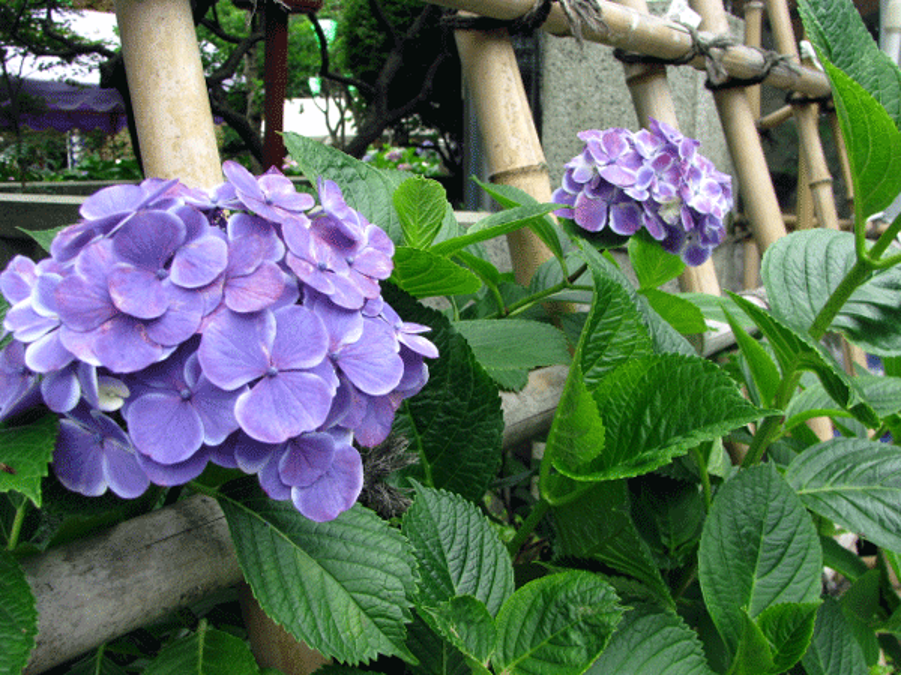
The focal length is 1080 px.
Width across the green stem near (x=703, y=476), please. No need to be exact.
5 mm
Depth of the green stem near (x=703, y=476) from the viewer?
[1] 1230 mm [2] 656 mm
[2]
Estimate depth: the plant stem near (x=527, y=527).
[1] 999 mm [2] 616 mm [3] 1619 mm [4] 2624 mm
[2]
Which one is more in the foreground, the pale lavender petal near (x=283, y=407) or the large green leaf near (x=451, y=411)?
[1] the large green leaf [2] the pale lavender petal
[2]
